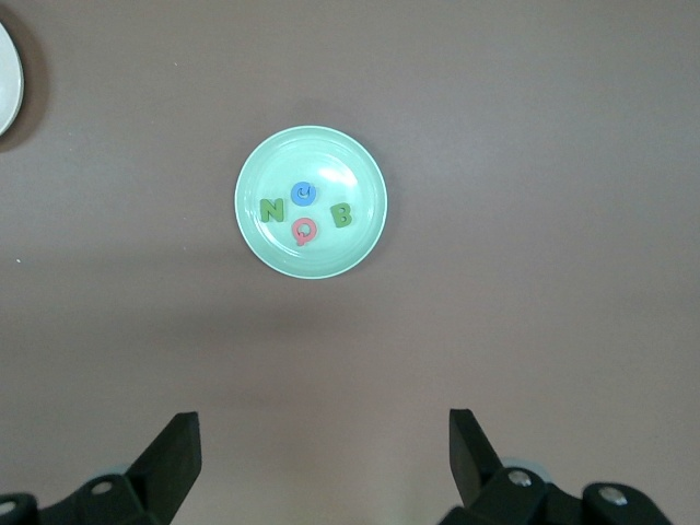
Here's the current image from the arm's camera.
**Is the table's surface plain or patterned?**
The table's surface is mostly plain, with soft shadows and a few tiny white specks.

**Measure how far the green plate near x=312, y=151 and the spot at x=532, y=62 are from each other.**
308 mm

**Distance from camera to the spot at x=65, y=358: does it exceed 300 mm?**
yes

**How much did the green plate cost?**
The photo doesn't show what the plate cost, so I can't tell.

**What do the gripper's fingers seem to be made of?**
Black plastic, or possibly painted metal

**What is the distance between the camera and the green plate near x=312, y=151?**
561 mm

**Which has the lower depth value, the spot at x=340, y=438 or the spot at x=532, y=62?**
the spot at x=532, y=62

